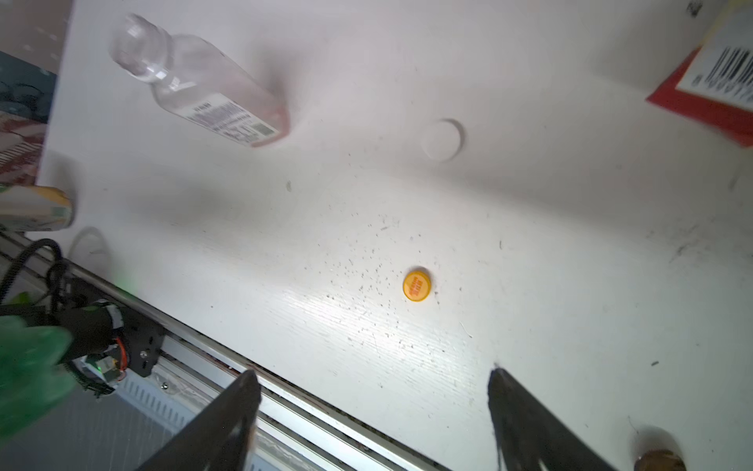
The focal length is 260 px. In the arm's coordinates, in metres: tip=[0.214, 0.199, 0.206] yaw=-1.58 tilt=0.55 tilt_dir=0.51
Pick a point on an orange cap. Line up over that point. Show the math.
Orange cap: pixel (416, 285)
Spot straight below the gripper: (428, 286)
Error right in the picture ≈ -0.012 m
Error up in the picture ≈ 0.001 m
Picture right, in the arm's axes = (cos(yaw), sin(yaw)) = (cos(-1.58), sin(-1.58)) = (-0.009, -1.000)
Picture up, in the arm's axes = (-sin(yaw), cos(yaw)) = (1.000, -0.009)
Move = error right * picture right + error up * picture up = -0.012 * (-0.009, -1.000) + 0.001 * (1.000, -0.009) = (0.001, 0.012) m
Target = tip + move = (0.214, 0.199) + (0.001, 0.012) = (0.215, 0.211) m
Length of the move = sqrt(0.001^2 + 0.012^2) = 0.012 m
Lined up already (within 0.02 m)? 0.012 < 0.02, so yes
